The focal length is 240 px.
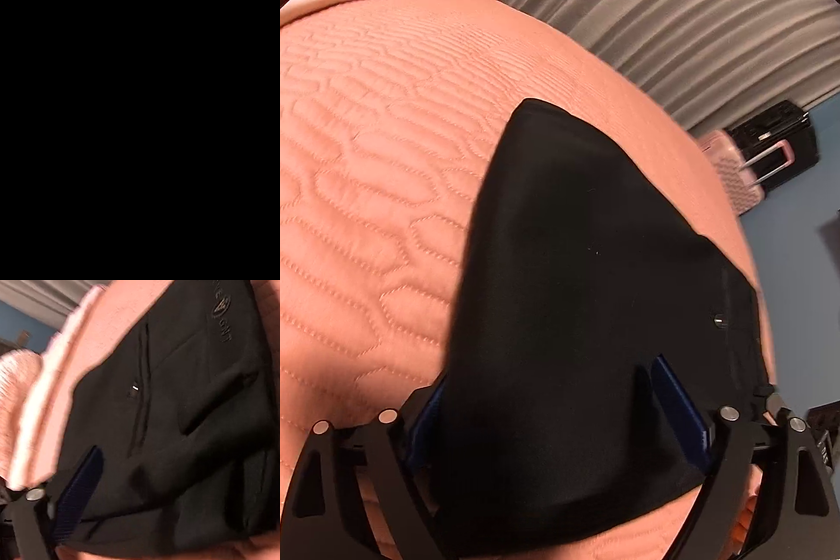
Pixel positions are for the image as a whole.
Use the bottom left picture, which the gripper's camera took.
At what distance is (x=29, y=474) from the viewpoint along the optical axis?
64.7cm

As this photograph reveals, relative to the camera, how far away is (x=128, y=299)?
48.8cm

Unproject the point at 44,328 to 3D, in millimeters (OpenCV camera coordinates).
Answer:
(-897, -773, 1890)

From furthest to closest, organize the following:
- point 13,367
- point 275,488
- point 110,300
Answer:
1. point 13,367
2. point 110,300
3. point 275,488

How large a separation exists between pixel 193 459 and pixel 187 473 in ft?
0.034

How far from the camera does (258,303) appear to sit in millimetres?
145

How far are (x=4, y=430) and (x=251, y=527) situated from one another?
1.041 meters

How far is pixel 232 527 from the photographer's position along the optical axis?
96mm

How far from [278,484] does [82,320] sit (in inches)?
40.53

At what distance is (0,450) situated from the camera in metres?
0.852

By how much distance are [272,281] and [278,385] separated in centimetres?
9.6

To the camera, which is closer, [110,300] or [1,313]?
[110,300]

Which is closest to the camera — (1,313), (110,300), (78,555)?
(78,555)

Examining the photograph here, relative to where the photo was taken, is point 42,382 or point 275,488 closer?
point 275,488

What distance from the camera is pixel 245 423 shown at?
10.0 cm

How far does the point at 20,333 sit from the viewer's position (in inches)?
68.38

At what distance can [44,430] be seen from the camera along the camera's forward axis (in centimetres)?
67.7

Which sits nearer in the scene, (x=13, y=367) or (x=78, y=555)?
(x=78, y=555)

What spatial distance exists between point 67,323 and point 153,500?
122.9 centimetres

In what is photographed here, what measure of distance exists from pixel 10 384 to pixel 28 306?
1.124 meters

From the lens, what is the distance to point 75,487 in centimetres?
10.0

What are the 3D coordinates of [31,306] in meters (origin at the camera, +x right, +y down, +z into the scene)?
(-0.969, -0.902, 1.682)

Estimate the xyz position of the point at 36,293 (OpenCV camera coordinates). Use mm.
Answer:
(-880, -950, 1560)
